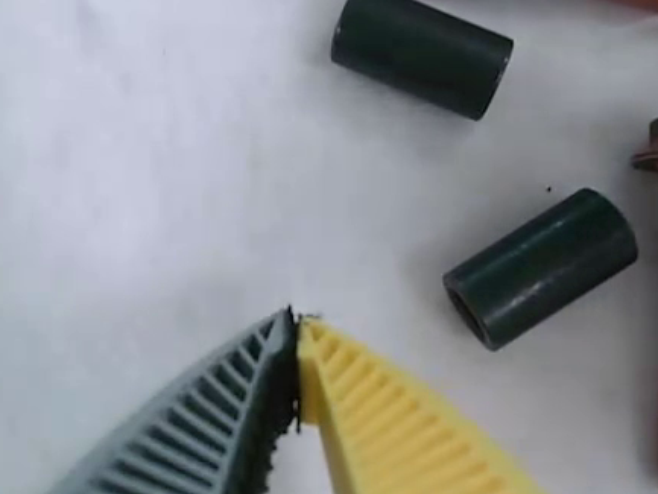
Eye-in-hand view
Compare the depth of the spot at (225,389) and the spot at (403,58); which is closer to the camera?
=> The spot at (225,389)
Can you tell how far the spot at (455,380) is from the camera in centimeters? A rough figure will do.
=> 15 cm
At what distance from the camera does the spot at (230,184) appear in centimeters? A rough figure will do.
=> 16 cm
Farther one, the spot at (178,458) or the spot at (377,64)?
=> The spot at (377,64)
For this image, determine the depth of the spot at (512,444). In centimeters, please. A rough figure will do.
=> 15 cm
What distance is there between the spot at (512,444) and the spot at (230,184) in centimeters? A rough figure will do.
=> 9 cm
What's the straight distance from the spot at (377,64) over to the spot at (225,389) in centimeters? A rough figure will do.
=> 8 cm
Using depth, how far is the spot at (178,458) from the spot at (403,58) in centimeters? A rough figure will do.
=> 9 cm
